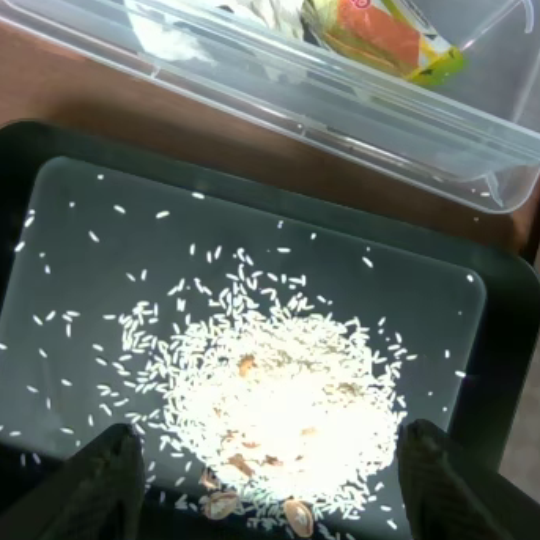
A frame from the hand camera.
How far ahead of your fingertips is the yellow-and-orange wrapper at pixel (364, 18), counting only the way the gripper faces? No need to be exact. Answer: roughly 21 cm
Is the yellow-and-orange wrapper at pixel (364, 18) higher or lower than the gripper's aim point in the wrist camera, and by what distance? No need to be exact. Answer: 7 cm up
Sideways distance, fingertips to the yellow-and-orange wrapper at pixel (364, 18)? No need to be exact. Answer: 5 cm to the right
